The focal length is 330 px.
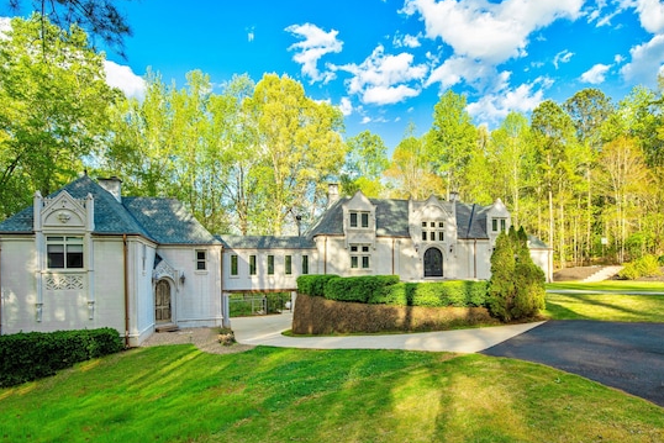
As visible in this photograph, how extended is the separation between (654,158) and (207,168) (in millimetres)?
48083

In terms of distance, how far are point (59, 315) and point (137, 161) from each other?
16.8m

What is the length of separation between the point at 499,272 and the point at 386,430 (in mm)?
10780

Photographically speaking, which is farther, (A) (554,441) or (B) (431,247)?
(B) (431,247)

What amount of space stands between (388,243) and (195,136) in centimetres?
1966

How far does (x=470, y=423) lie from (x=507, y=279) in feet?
33.7

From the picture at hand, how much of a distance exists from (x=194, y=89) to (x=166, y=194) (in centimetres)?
987

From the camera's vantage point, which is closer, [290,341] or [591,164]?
[290,341]

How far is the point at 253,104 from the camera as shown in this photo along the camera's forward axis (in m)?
32.1

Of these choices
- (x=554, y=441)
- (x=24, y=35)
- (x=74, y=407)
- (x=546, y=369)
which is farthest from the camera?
(x=24, y=35)

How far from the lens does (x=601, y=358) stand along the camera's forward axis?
7.99m

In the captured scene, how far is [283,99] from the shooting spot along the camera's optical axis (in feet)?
102

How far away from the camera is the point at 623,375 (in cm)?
668

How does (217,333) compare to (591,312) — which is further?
(217,333)

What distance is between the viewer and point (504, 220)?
24593mm

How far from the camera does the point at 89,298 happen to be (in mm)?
14492

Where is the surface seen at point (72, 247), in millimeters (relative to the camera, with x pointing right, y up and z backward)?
(-10810, -1102, -14718)

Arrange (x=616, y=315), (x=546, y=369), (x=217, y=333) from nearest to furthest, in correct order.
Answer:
(x=546, y=369)
(x=616, y=315)
(x=217, y=333)

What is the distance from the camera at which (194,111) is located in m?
30.6

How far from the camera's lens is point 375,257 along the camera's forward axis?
77.7 feet

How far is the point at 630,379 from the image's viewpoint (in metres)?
6.44

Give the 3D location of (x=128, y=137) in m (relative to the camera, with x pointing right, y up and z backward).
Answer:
(-16.35, 6.79, -28.36)

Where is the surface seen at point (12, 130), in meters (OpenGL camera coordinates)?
(-16.13, 4.62, -18.21)
